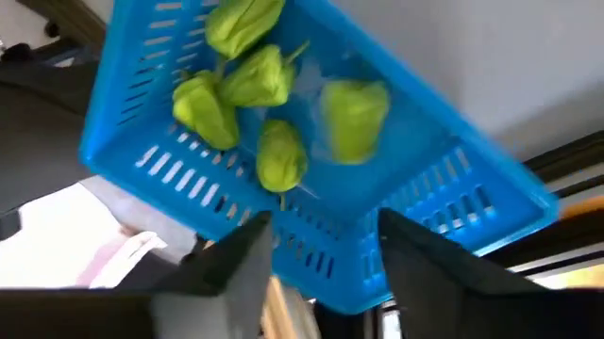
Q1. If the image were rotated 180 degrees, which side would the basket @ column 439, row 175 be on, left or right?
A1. left

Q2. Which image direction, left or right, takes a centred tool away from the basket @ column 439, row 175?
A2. left

